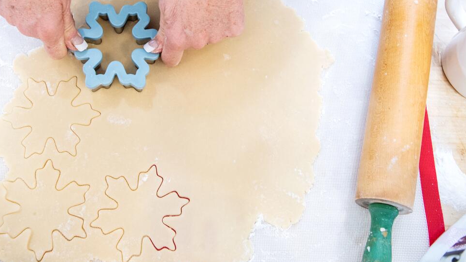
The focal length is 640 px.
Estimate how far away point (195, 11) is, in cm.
62.3
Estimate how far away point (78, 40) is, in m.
0.688
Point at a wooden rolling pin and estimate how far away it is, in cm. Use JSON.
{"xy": [398, 107], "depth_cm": 66.0}
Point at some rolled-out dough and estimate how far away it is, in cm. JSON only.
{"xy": [171, 131], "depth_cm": 69.7}
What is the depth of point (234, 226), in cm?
66.8
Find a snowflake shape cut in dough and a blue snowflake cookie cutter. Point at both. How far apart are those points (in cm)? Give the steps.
Snowflake shape cut in dough: at (44, 210), depth ≈ 66.7 cm
Blue snowflake cookie cutter: at (116, 65), depth ≈ 69.9 cm
Offset in the image plane ≈ 16.9 cm
Depth offset = 69.9 - 66.7 = 3.2 cm
Total distance = √(offset in the image plane² + depth offset²) = √(16.9² + 3.2²) = 17.2 cm
